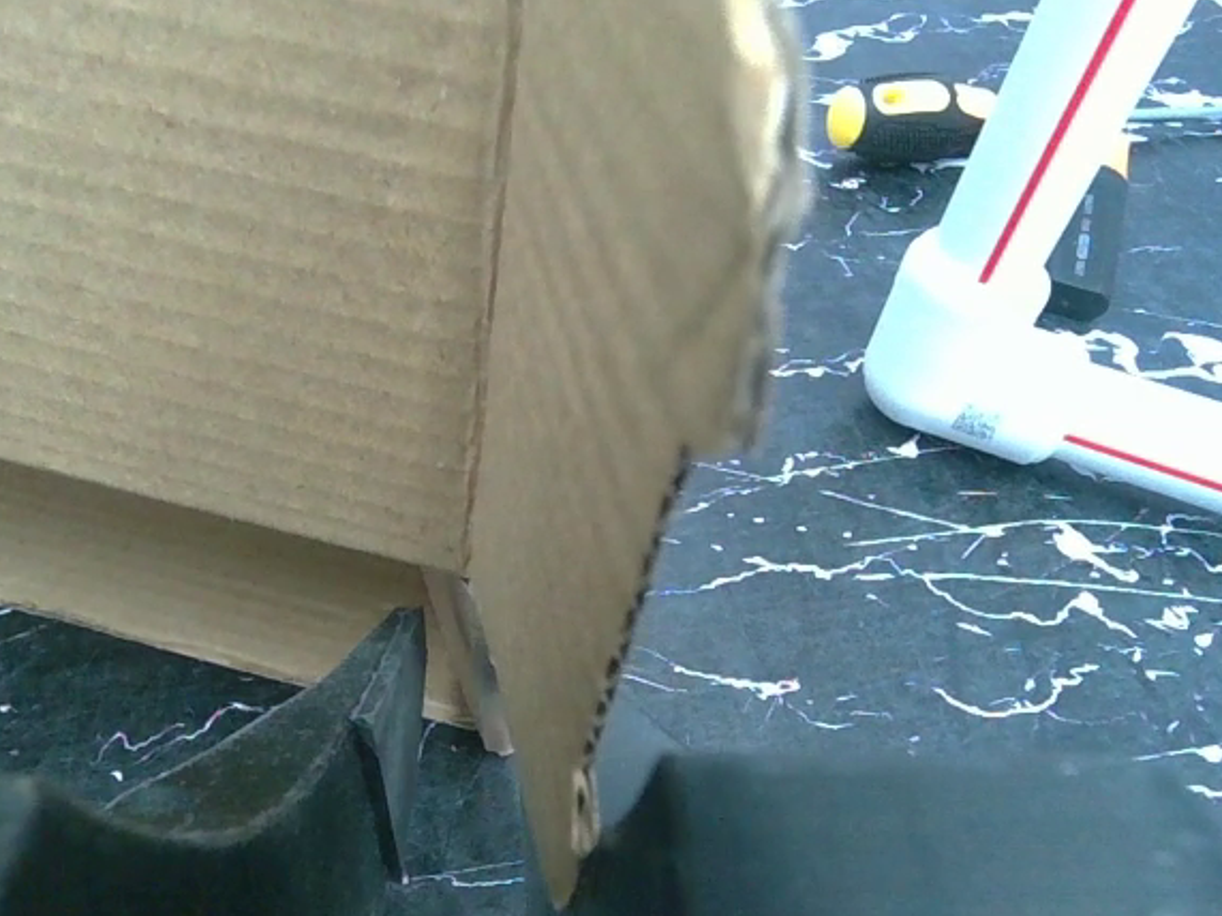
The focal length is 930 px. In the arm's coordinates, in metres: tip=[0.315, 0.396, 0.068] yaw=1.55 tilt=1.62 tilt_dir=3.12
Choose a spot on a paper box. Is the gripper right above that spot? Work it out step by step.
Paper box: pixel (75, 230)
Going straight down, the gripper lands at: (464, 624)
Gap right in the picture ≈ -0.046 m
Gap up in the picture ≈ 0.007 m
Picture right, in the arm's axes = (cos(yaw), sin(yaw)) = (cos(1.55), sin(1.55)) = (0.021, 1.000)
Picture up, in the arm's axes = (-sin(yaw), cos(yaw)) = (-1.000, 0.021)
Move = gap right × picture right + gap up × picture up = -0.046 × (0.021, 1.000) + 0.007 × (-1.000, 0.021) = (-0.008, -0.046) m
Goal = tip + move = (0.315, 0.396) + (-0.008, -0.046) = (0.307, 0.350) m
Length of the move = √((-0.008)² + (-0.046)²) = 0.047 m
Lined up (within 0.02 m)? 0.047 ≥ 0.02, so no
